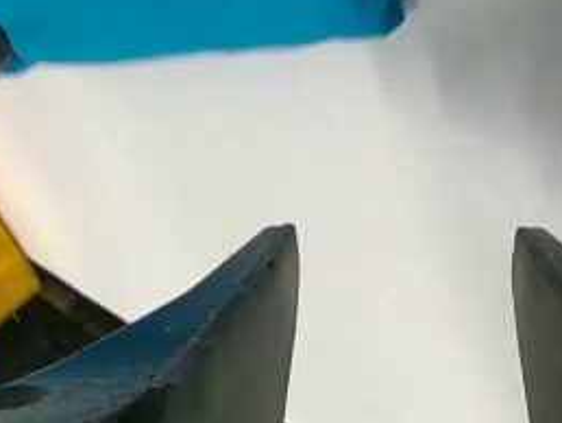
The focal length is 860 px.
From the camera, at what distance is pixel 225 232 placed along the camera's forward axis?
1.066 ft

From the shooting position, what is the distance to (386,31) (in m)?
0.173

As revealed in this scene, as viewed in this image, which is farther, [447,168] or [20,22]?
[20,22]

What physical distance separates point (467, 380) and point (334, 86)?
10.4cm

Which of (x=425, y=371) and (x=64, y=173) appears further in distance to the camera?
(x=64, y=173)

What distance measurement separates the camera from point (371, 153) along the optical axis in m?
0.224

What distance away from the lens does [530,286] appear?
0.129m

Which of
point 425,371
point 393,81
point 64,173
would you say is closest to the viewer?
point 393,81

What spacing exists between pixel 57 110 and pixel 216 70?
14.4 centimetres

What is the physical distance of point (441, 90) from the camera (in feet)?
0.613

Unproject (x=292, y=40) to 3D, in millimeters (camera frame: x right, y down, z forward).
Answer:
(3, -43, 207)

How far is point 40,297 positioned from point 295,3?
462 millimetres

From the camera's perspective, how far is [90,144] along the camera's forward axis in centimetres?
37.3

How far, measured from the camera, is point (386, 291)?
0.264 m

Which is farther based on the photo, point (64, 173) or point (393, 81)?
point (64, 173)

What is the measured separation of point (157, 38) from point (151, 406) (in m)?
0.203

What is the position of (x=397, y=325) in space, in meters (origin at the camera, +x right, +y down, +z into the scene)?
(0.038, 0.035, 0.272)

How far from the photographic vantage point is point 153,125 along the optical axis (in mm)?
311

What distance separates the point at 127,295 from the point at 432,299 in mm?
274

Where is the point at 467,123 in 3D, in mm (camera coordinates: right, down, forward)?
(42, -21, 188)

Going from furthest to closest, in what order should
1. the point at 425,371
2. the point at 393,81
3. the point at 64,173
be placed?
the point at 64,173, the point at 425,371, the point at 393,81

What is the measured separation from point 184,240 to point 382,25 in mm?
207

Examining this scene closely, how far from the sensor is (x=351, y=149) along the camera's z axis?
0.752ft
